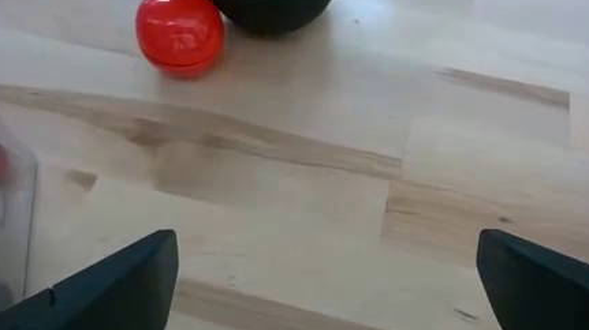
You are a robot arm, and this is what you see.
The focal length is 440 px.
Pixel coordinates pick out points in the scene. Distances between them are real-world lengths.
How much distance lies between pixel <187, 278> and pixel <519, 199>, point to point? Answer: 20 cm
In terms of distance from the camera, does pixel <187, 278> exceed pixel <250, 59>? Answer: no
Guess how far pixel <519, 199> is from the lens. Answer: 26 cm
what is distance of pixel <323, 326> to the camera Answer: 23 cm
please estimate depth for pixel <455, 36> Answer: 31 cm
